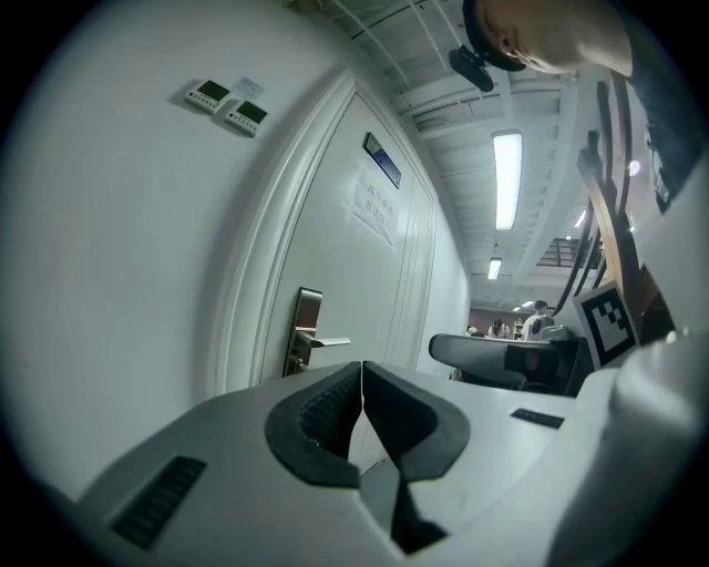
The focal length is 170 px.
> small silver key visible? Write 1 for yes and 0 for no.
0
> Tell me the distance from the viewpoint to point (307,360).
From where the picture was taken, point (307,360) is about 41.8 centimeters away.
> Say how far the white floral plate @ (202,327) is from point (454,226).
I don't see a white floral plate.
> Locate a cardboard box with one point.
This photo doesn't show any cardboard box.
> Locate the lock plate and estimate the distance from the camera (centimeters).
(300,333), 40.1 centimeters
